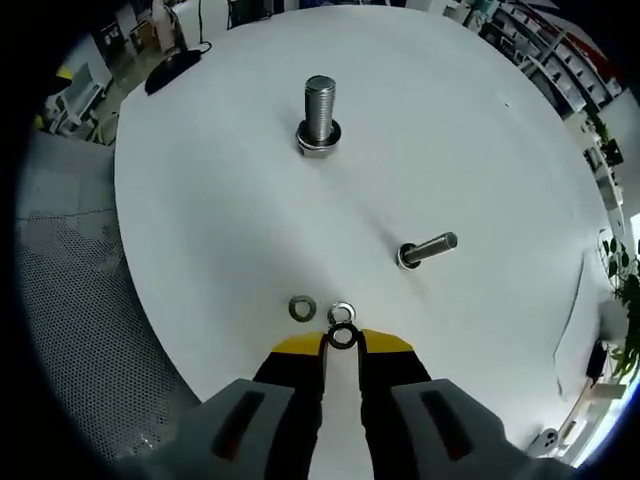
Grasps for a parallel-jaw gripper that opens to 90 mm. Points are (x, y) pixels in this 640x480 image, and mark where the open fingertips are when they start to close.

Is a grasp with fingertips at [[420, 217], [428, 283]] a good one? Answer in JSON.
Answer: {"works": true}

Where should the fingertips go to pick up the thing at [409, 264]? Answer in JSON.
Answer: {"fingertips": [[416, 226], [431, 273]]}

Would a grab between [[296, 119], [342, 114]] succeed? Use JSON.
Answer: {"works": true}

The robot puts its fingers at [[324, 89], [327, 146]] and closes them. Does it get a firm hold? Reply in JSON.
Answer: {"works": true}

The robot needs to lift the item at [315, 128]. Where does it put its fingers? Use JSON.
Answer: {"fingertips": [[286, 120], [349, 110]]}

